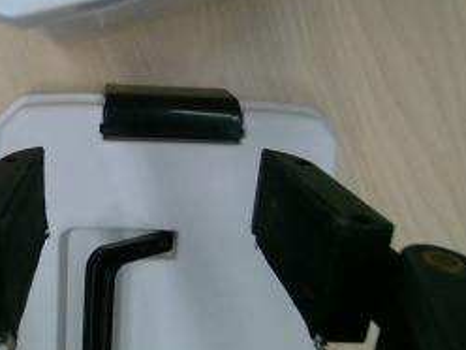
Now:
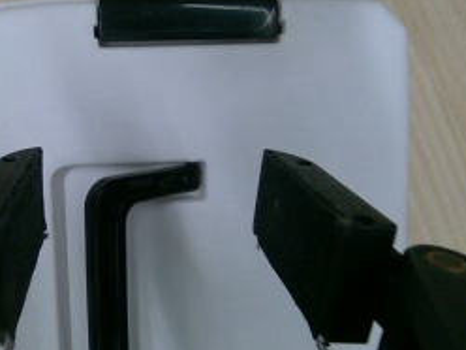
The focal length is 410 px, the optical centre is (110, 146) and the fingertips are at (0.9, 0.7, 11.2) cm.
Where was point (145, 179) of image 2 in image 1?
[132, 245]
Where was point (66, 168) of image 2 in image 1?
[71, 229]
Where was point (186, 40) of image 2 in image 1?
[170, 138]
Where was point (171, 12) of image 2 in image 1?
[161, 115]
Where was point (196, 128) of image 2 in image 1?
[173, 207]
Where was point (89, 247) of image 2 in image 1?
[87, 297]
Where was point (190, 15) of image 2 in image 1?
[174, 119]
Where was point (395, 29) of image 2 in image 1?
[328, 140]
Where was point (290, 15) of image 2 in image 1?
[250, 124]
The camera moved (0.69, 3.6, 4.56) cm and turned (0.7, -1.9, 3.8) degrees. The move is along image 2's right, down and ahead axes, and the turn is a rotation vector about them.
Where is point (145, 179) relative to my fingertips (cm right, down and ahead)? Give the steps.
In image 1: (132, 245)
Lens distortion: small
Corrected for the turn = (132, 245) rotated by (-0.7, 1.9, -3.8) degrees = (152, 248)
Disparity in y = 248 - 179 = 69 px
Pixels from centre = 248 - 146 = 102 px
Depth = (focal length * move down - pixels from centre * move ahead) / disparity = (410 * 3.6 - 102 * 4.56) / 69 = (1476 - 465.12) / 69 = 1010.88 / 69 = 14.7 cm
Right of the camera = (x - centre x) * depth / focal length = (145 - 110) * 14.7 / 410 = 1.3 cm
Down from the camera = (y - centre y) * depth / focal length = (179 - 146) * 14.7 / 410 = 1.2 cm
Offset = (right, down, depth) - fingertips = (1.3, 1.2, 14.7) - (0.9, 0.7, 11.2) = (0.4, 0.5, 3.5) cm
Between the fingers? no
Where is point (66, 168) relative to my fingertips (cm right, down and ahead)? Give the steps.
In image 1: (71, 229)
Lens distortion: small
Corrected for the turn = (71, 229) rotated by (-0.7, 1.9, -3.8) degrees = (90, 236)
Disparity in y = 236 - 168 = 68 px
Pixels from centre = 236 - 146 = 90 px
Depth = (focal length * move down - pixels from centre * move ahead) / disparity = (410 * 3.6 - 90 * 4.56) / 68 = (1476 - 410.4) / 68 = 1065.6 / 68 = 15.7 cm
Right of the camera = (x - centre x) * depth / focal length = (66 - 110) * 15.7 / 410 = -1.7 cm
Down from the camera = (y - centre y) * depth / focal length = (168 - 146) * 15.7 / 410 = 0.8 cm
Offset = (right, down, depth) - fingertips = (-1.7, 0.8, 15.7) - (0.9, 0.7, 11.2) = (-2.6, 0.1, 4.5) cm
Between the fingers? no
